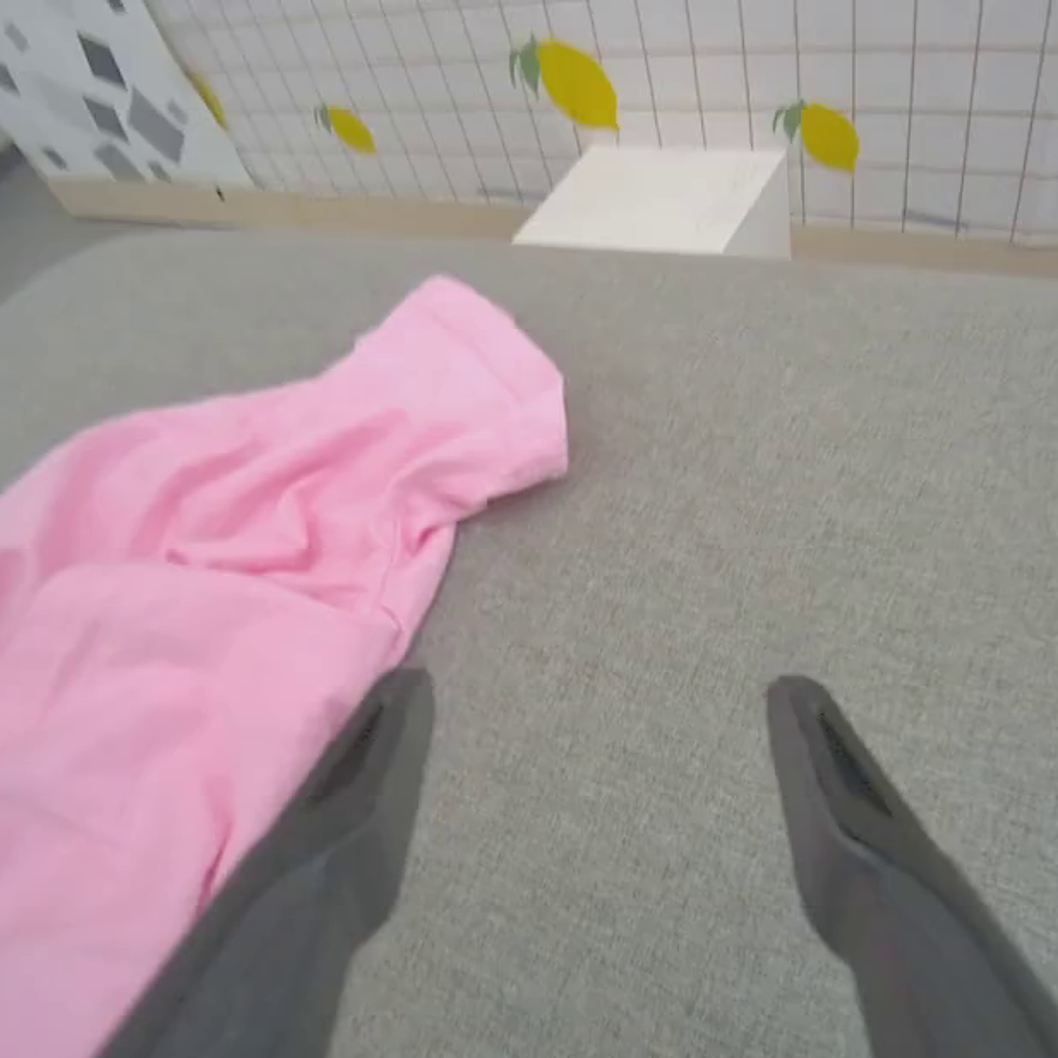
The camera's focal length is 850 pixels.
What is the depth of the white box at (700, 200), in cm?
82.2
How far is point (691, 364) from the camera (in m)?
0.32
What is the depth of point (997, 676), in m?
0.21
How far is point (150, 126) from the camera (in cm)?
117.0
